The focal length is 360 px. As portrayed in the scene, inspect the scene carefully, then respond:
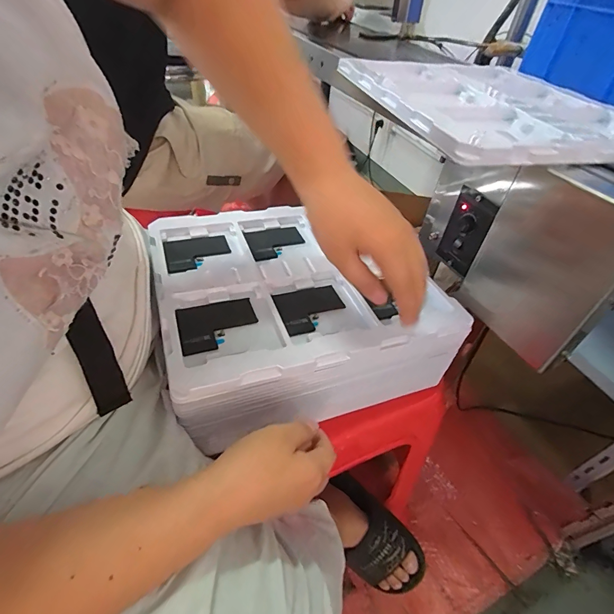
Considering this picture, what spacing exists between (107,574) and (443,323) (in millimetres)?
347

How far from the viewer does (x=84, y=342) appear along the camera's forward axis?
0.260 metres

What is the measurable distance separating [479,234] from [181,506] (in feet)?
1.309

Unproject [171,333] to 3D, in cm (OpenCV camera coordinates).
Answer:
(-12.7, 2.5, 33.9)

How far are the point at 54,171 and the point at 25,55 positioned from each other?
0.056m

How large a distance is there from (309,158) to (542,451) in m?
0.995

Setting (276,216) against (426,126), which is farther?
(276,216)

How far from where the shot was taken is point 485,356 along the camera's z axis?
1.157 meters

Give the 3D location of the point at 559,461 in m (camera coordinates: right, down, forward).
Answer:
(0.620, 0.381, 0.891)

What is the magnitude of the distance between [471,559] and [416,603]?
14.8cm

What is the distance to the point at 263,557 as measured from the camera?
0.280 meters

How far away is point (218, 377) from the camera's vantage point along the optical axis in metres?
0.307

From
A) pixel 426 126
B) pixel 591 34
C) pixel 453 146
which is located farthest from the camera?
pixel 591 34

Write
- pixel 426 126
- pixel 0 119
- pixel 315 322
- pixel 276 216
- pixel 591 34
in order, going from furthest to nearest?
pixel 591 34 → pixel 276 216 → pixel 315 322 → pixel 426 126 → pixel 0 119

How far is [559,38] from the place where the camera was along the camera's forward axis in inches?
26.56

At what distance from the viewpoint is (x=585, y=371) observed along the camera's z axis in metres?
0.746

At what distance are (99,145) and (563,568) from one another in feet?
3.452

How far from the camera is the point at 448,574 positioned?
0.719 m

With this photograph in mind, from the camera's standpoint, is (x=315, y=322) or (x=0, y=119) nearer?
(x=0, y=119)

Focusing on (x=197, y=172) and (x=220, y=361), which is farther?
(x=197, y=172)

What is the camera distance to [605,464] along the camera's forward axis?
0.753 meters

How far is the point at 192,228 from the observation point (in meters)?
0.476

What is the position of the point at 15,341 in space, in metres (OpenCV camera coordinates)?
(-0.139, 0.017, 0.173)
